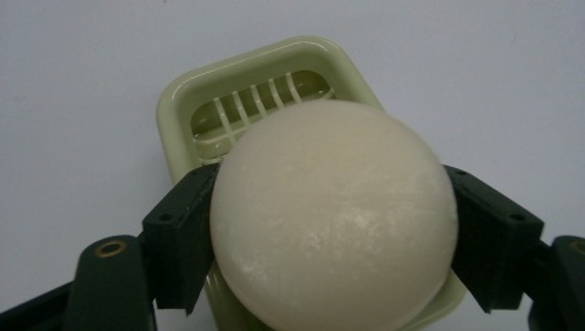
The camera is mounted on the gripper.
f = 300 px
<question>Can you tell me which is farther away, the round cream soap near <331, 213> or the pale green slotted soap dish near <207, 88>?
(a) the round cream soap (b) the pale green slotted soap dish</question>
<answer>(b)</answer>
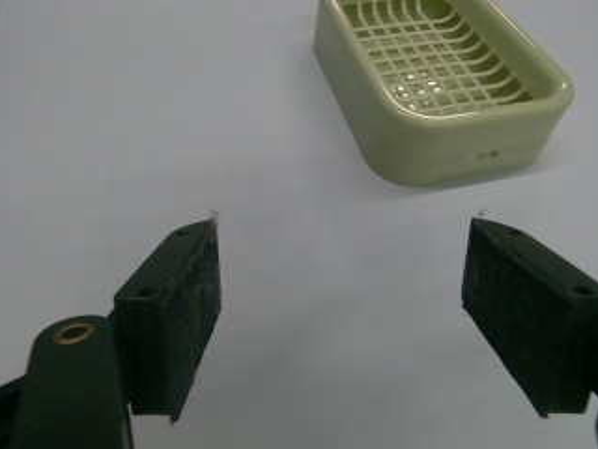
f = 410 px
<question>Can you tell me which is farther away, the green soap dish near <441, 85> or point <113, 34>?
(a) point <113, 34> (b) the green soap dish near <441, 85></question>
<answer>(a)</answer>
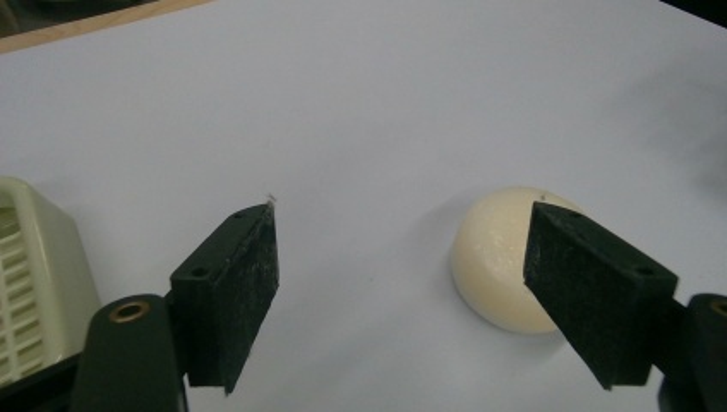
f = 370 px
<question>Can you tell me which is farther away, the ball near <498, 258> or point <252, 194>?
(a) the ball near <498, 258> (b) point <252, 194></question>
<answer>(b)</answer>
